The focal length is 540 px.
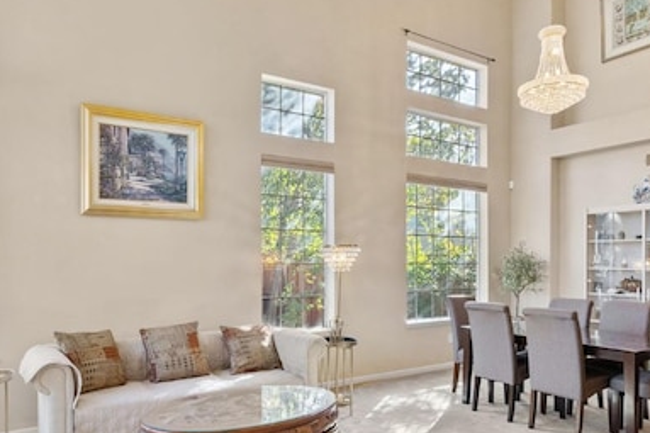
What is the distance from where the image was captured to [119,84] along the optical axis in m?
4.52

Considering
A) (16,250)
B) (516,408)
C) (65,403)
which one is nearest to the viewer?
(65,403)

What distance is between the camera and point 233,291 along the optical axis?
4992mm

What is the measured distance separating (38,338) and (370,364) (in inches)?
133

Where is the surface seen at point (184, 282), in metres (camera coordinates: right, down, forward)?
(-1.25, 0.59, 4.70)

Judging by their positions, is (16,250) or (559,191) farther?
(559,191)

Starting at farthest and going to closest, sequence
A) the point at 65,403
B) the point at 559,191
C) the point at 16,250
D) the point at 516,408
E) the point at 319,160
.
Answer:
the point at 559,191
the point at 319,160
the point at 516,408
the point at 16,250
the point at 65,403

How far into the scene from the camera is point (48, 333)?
400 cm

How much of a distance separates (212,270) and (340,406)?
5.53 feet

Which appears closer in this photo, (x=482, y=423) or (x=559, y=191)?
(x=482, y=423)

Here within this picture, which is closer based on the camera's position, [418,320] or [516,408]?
[516,408]

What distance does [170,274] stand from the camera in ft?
15.2

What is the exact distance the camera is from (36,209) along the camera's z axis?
160 inches

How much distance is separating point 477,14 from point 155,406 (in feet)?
20.6

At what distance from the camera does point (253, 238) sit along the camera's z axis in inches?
203

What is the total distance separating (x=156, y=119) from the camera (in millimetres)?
4639

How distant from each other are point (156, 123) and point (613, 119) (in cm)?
521

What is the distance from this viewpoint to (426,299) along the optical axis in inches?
260

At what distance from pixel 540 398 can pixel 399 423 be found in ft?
4.79

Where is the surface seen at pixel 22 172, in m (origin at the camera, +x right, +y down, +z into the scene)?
(-2.28, -0.33, 4.02)

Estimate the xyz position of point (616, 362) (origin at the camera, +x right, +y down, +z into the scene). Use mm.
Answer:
(2343, 1188, 4422)

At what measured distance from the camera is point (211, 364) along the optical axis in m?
4.43

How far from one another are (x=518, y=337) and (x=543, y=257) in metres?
2.61
